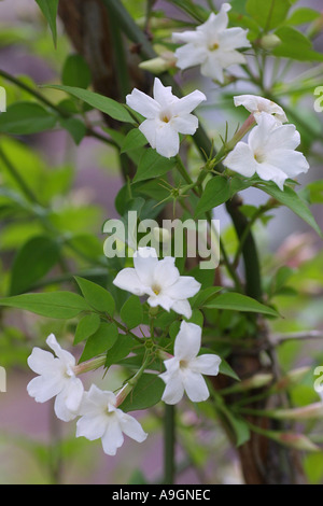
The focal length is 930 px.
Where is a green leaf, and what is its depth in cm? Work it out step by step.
Location: (97, 102)
Opposite edges: (46, 85), (134, 120)
Apparent size = sqrt((134 - 46)^2 + (120 - 85)^2) = 95 px
True size: about 2.8 cm
Depth = focal length * true size / apparent size = 930 * 2.8 / 95 = 27.4 cm
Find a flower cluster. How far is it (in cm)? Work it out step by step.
Location: (109, 403)
Opposite edges: (68, 420), (199, 284)
Apparent size = sqrt((199 - 68)^2 + (420 - 284)^2) = 189 px
True size: about 5.5 cm
Depth = focal length * true size / apparent size = 930 * 5.5 / 189 = 27.1 cm
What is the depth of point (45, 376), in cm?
27.9
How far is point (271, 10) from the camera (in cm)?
34.9
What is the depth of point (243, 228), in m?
0.353
